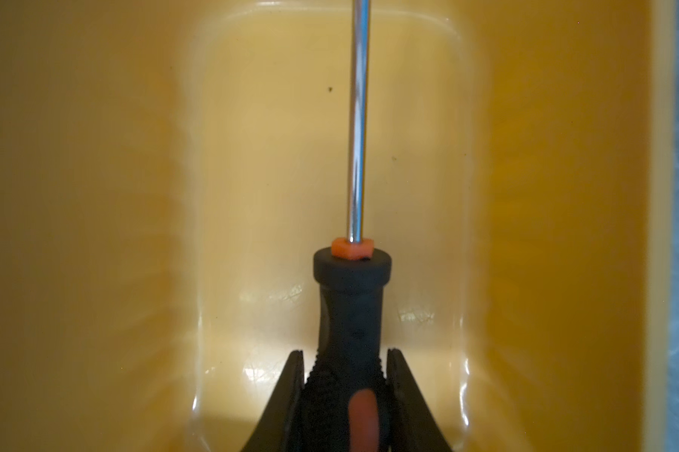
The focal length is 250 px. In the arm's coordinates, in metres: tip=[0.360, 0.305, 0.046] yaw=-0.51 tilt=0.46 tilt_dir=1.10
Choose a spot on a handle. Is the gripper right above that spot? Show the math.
Handle: at (338, 407)
Going straight down, the gripper lands at: (352, 364)
Error right in the image ≈ -0.004 m
Error up in the image ≈ -0.003 m
Image right, in the arm's axes = (cos(yaw), sin(yaw)) = (cos(-0.51), sin(-0.51)) = (0.873, -0.488)
Image up, in the arm's axes = (-sin(yaw), cos(yaw)) = (0.488, 0.873)
Move = error right * image right + error up * image up = -0.004 * (0.873, -0.488) + (-0.003) * (0.488, 0.873) = (-0.005, -0.001) m
Goal = tip + move = (0.360, 0.305) + (-0.005, -0.001) = (0.355, 0.304) m
Length of the move = sqrt((-0.005)^2 + (-0.001)^2) = 0.005 m
Lined up (within 0.02 m)? 0.005 < 0.02, so yes
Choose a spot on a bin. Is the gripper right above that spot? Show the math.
Bin: at (174, 109)
Going straight down, the gripper lands at: (352, 364)
Error right in the image ≈ -0.078 m
Error up in the image ≈ 0.096 m
Image right, in the arm's axes = (cos(yaw), sin(yaw)) = (cos(-0.51), sin(-0.51)) = (0.873, -0.488)
Image up, in the arm's axes = (-sin(yaw), cos(yaw)) = (0.488, 0.873)
Move = error right * image right + error up * image up = -0.078 * (0.873, -0.488) + 0.096 * (0.488, 0.873) = (-0.021, 0.122) m
Goal = tip + move = (0.360, 0.305) + (-0.021, 0.122) = (0.339, 0.427) m
Length of the move = sqrt((-0.021)^2 + 0.122^2) = 0.124 m
Lined up (within 0.02 m)? 0.124 >= 0.02, so no
